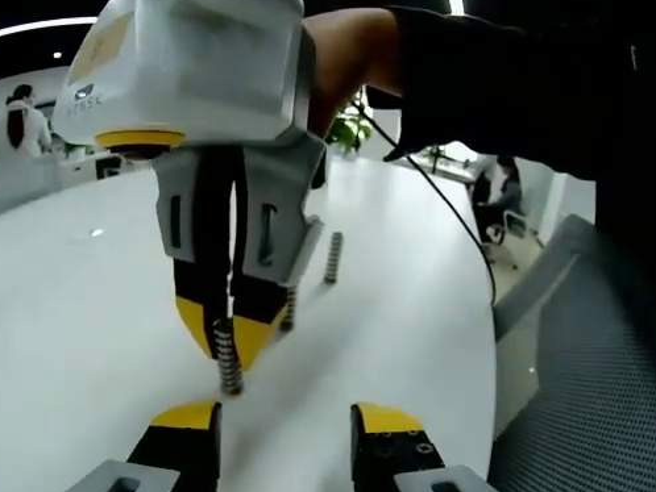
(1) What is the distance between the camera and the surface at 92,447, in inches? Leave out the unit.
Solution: 3.4
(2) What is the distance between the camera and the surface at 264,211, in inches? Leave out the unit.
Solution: 4.4
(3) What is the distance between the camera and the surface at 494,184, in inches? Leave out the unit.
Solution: 102.1
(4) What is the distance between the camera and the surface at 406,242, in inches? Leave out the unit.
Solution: 18.5
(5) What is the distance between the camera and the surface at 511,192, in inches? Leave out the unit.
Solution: 95.9
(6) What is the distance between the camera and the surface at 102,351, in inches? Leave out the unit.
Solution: 6.1
